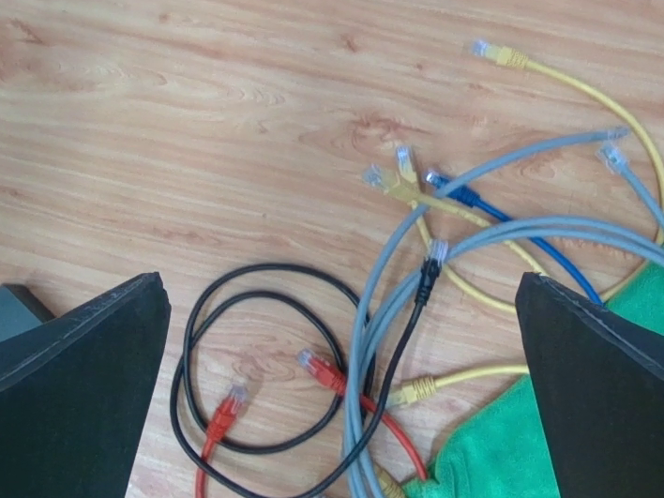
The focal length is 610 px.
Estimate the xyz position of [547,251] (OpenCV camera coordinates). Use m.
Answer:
(0.154, 0.002, 0.428)

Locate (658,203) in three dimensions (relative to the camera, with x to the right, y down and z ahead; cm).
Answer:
(23.7, -3.3, 43.1)

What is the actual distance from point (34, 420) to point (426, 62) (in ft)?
1.366

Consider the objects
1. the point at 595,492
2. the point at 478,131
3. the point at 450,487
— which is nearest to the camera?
the point at 595,492

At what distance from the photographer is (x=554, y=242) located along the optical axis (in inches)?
17.07

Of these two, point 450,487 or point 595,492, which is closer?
point 595,492

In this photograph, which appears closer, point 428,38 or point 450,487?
point 450,487

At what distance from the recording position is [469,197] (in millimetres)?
435

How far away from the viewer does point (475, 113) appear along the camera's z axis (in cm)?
44.7

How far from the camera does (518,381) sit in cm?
42.3

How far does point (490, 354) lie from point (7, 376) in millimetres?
383

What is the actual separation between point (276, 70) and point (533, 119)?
198mm

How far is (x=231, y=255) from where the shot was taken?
1.486 feet

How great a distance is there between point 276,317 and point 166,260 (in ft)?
0.307

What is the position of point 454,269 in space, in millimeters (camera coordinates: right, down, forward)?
(89, 15, 438)

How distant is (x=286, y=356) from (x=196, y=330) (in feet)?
0.228

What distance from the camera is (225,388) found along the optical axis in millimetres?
445

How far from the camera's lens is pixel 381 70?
1.492 ft

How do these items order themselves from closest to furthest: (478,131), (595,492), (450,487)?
(595,492) → (450,487) → (478,131)

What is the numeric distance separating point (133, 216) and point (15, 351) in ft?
1.244

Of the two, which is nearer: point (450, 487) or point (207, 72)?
point (450, 487)

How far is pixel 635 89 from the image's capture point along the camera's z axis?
439 millimetres

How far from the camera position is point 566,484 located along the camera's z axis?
0.391ft
